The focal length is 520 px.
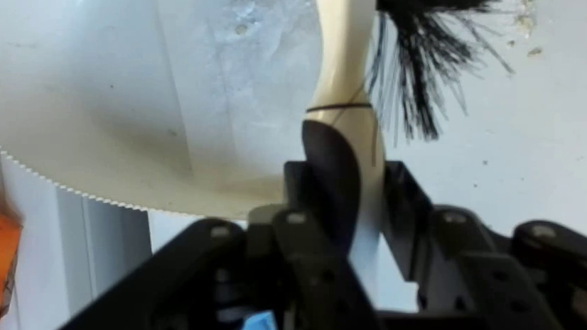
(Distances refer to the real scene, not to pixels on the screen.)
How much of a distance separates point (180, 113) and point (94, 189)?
0.243 ft

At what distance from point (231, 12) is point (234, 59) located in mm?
28

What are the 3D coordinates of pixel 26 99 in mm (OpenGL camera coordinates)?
(-154, 38, -288)

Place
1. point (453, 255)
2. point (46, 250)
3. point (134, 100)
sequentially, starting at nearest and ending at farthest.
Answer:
1. point (453, 255)
2. point (134, 100)
3. point (46, 250)

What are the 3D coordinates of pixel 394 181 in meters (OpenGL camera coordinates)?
(0.029, -0.005, -0.154)

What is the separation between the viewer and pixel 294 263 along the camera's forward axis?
105mm

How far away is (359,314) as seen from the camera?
0.089m

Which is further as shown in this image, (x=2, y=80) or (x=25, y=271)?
(x=25, y=271)

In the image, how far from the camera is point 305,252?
0.362ft

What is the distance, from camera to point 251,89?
311 mm

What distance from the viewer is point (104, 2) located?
0.312 m

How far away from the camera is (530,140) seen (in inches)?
11.96

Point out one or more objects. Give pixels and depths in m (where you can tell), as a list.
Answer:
- white hand broom [347,18]
- white dustpan [73,61]: 0.315 m

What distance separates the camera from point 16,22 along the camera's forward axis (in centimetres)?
28.3

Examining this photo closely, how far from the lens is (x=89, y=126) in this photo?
31.6 centimetres

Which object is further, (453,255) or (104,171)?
(104,171)

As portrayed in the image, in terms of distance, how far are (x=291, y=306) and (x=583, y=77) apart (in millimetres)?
257

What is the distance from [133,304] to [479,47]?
262 millimetres
